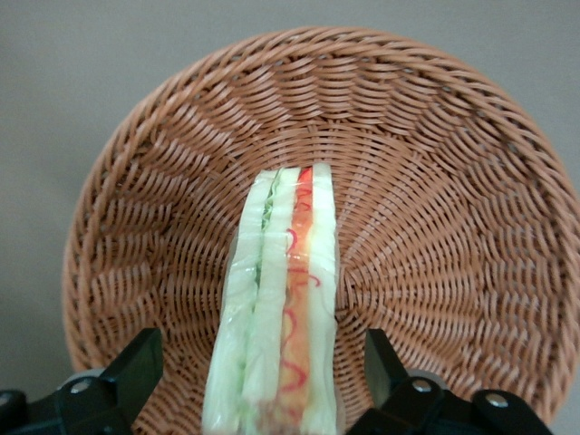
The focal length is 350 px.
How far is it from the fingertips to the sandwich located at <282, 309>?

2.6 cm

